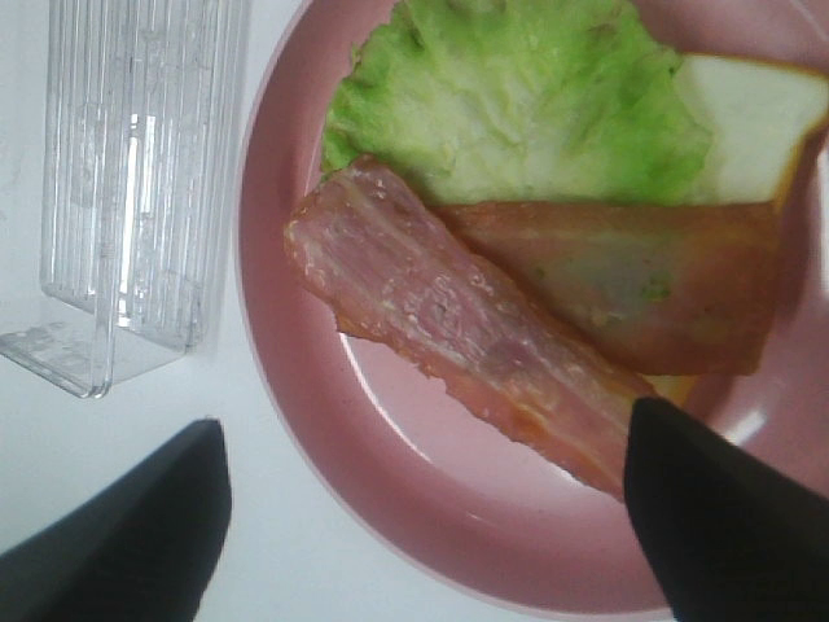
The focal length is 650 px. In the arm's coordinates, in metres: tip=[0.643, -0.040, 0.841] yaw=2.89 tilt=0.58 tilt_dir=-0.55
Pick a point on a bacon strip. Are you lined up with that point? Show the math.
Bacon strip: at (402, 284)
Going straight down, the gripper lands at: (537, 364)
Offset right in the picture ≈ -0.044 m
Offset up in the picture ≈ 0.017 m
Picture right, in the arm's axes = (cos(yaw), sin(yaw)) = (cos(2.89), sin(2.89)) = (-0.969, 0.249)
Picture up, in the arm's axes = (-sin(yaw), cos(yaw)) = (-0.249, -0.969)
Move = offset right * picture right + offset up * picture up = -0.044 * (-0.969, 0.249) + 0.017 * (-0.249, -0.969) = (0.038, -0.027) m
Goal = tip + move = (0.643, -0.040) + (0.038, -0.027) = (0.681, -0.067) m
Distance to move = sqrt(0.038^2 + (-0.027)^2) = 0.047 m
Lined up (within 0.02 m)? 0.047 >= 0.02, so no
